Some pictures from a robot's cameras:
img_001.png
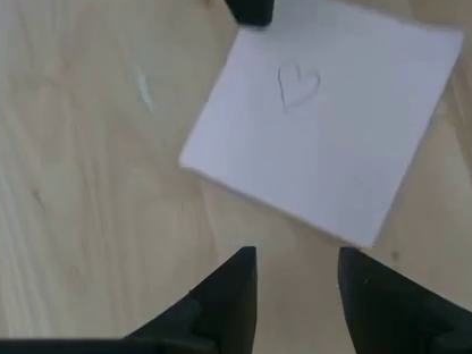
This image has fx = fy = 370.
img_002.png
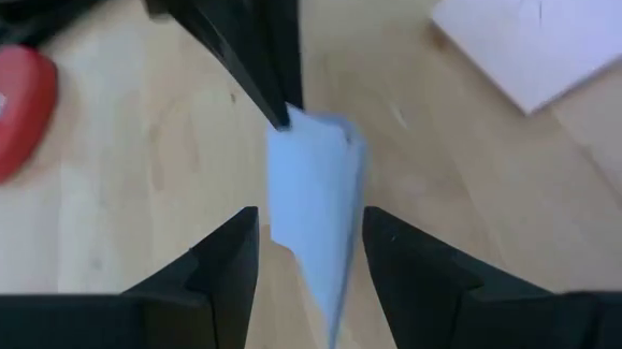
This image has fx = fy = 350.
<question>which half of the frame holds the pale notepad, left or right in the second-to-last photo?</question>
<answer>right</answer>
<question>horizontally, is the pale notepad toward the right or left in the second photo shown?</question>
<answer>right</answer>
